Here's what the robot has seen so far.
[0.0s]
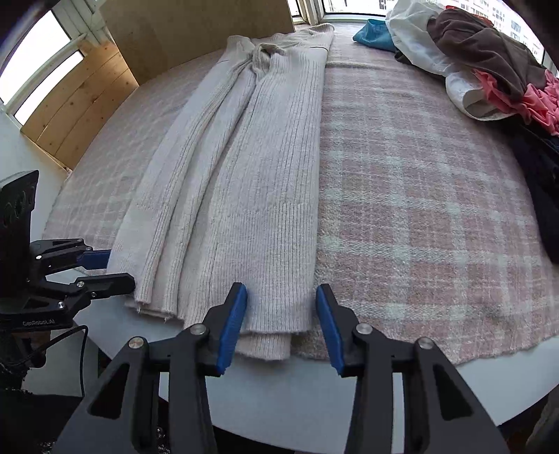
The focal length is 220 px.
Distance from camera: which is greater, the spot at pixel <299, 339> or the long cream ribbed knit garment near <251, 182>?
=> The long cream ribbed knit garment near <251, 182> sits farther back.
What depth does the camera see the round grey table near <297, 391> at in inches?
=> Somewhere near 4 in.
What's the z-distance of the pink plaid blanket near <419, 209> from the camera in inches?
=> Around 5 in.
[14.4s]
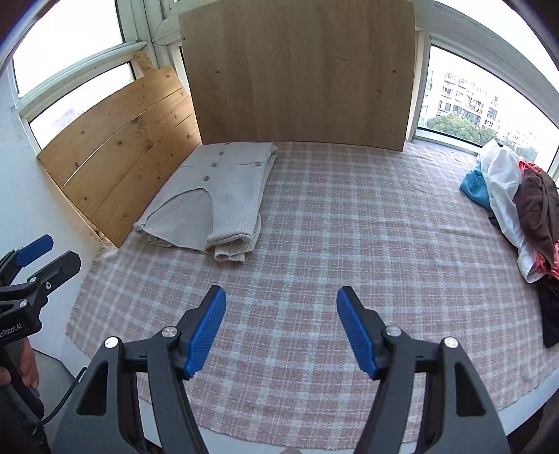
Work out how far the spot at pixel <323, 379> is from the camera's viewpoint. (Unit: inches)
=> 9 in, roughly.
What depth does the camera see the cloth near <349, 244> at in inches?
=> 14 in, roughly.
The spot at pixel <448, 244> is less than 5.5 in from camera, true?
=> No
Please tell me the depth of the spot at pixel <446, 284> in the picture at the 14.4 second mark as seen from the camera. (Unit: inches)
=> Estimated at 11 in.
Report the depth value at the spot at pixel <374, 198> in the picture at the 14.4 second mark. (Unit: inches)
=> I'd say 17 in.
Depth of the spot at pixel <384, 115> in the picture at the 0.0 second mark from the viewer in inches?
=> 7 in, roughly.
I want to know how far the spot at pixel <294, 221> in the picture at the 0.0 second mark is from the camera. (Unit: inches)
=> About 5 in from the camera.
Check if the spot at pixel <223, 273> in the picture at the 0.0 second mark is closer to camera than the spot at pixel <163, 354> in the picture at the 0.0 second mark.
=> No
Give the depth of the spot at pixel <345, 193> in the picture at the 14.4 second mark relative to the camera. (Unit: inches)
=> Roughly 17 in.
